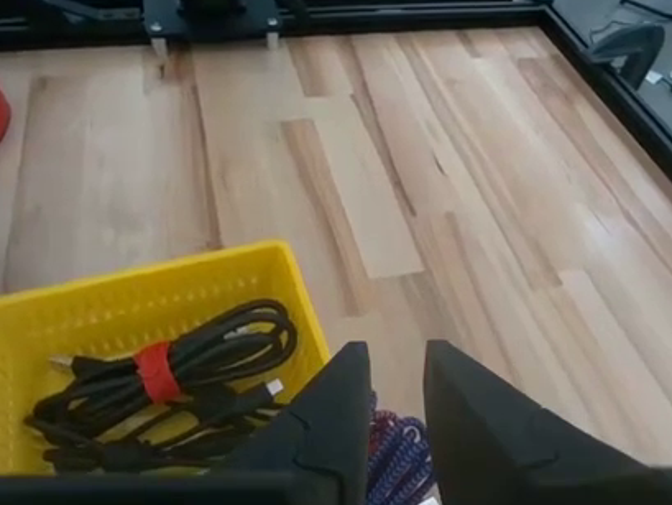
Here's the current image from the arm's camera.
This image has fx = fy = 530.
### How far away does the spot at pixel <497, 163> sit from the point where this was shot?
0.451 m

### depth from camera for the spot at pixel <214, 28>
0.503 m

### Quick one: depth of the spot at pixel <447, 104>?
0.498 m

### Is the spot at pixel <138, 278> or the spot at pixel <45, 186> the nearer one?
the spot at pixel <138, 278>

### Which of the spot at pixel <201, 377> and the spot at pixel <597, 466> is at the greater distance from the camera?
the spot at pixel <201, 377>

